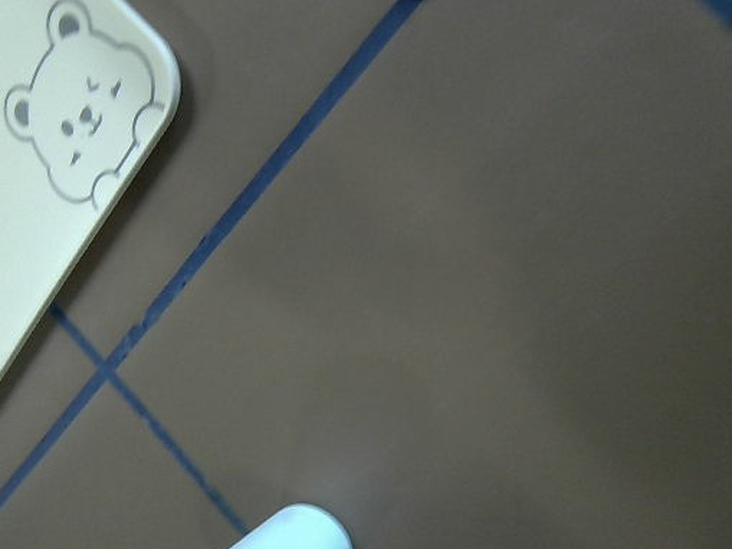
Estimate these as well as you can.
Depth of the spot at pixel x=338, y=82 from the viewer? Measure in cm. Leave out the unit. 34.1
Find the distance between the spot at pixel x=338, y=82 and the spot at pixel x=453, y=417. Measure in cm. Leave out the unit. 18.5
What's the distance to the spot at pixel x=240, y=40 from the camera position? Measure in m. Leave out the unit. 0.356
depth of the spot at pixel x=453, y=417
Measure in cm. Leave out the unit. 35.6
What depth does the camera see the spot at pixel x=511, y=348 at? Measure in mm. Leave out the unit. 337
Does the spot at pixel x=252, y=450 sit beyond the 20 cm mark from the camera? yep
